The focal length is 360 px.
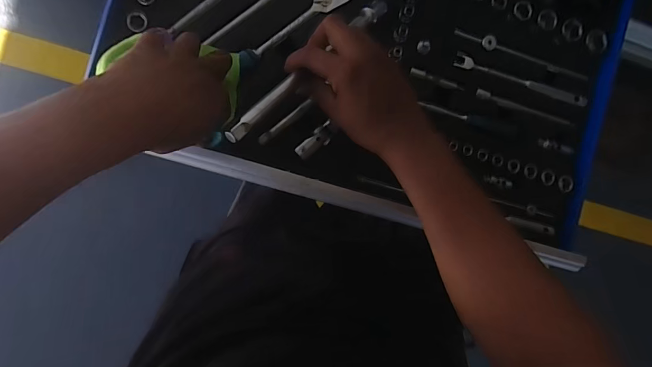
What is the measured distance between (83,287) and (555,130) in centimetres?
57.5

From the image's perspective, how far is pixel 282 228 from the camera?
1.379 ft

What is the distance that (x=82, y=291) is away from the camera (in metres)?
0.373

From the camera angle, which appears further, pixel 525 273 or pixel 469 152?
pixel 469 152

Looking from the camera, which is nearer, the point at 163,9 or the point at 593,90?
the point at 163,9

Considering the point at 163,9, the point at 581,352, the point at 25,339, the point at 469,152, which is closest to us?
the point at 581,352

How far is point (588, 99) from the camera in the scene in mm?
472

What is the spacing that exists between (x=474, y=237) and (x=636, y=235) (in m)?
1.391

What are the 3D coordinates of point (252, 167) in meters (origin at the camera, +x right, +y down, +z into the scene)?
(-0.079, -0.017, 0.390)

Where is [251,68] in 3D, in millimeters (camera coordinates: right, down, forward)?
(-85, -131, 416)

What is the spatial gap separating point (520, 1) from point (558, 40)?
7.1cm

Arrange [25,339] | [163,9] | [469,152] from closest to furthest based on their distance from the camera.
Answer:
[25,339] < [163,9] < [469,152]

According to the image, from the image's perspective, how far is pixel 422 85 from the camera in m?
0.442

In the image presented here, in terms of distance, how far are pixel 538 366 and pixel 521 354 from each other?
0.013m

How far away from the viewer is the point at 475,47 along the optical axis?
455 mm

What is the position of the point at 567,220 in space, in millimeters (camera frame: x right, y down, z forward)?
(308, 47, 465)

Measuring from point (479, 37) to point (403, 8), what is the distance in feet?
0.339

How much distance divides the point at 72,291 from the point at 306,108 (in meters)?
0.305

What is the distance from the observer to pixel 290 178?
403 millimetres

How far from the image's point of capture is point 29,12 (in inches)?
48.43

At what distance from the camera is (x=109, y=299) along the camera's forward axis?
39.4cm

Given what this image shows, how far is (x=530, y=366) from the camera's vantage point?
285mm

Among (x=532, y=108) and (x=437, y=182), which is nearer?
(x=437, y=182)
